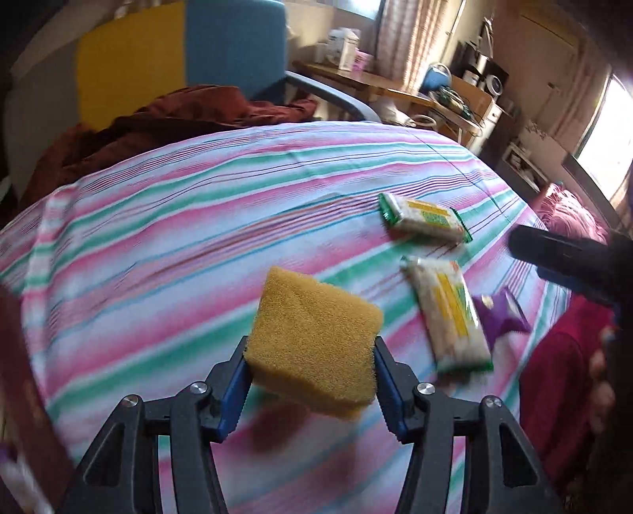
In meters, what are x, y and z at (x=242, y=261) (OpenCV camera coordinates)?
(-0.053, -0.012, 0.183)

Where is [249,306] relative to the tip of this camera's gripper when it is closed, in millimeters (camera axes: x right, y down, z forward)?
(-42, -14, 33)

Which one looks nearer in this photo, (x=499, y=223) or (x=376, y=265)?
(x=376, y=265)

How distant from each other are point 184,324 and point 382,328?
14.0 cm

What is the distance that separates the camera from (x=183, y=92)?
33.6 centimetres

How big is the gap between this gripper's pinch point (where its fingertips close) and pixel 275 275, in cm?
4.3

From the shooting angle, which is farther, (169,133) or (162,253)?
(169,133)

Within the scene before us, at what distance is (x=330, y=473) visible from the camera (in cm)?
10.8

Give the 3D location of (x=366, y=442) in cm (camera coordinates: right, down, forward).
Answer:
(3.4, 10.1, 12.1)

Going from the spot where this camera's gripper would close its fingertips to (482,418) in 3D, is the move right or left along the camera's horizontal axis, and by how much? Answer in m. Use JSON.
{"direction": "right", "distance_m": 0.057}

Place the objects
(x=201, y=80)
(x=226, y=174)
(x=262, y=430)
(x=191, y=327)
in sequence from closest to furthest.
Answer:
1. (x=262, y=430)
2. (x=191, y=327)
3. (x=226, y=174)
4. (x=201, y=80)

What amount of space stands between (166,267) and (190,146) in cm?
20.5

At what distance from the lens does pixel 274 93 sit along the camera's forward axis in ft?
2.357

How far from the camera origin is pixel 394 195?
0.811 feet

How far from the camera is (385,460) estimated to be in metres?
0.115

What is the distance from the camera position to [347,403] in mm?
86

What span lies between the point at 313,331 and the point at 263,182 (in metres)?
0.196

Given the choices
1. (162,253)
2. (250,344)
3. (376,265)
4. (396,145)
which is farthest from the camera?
(396,145)

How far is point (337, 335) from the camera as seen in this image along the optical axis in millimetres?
100

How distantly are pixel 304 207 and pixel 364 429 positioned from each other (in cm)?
19.5

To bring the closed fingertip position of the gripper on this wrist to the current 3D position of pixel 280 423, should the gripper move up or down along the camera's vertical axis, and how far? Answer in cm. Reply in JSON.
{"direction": "down", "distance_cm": 5.0}

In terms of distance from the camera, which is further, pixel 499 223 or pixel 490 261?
pixel 499 223

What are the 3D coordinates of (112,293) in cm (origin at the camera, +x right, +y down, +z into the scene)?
(-15.3, 1.3, 14.2)

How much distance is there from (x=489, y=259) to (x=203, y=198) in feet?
1.106

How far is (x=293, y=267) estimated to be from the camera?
7.45 inches

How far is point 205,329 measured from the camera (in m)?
0.147

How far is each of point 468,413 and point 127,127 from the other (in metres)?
0.556
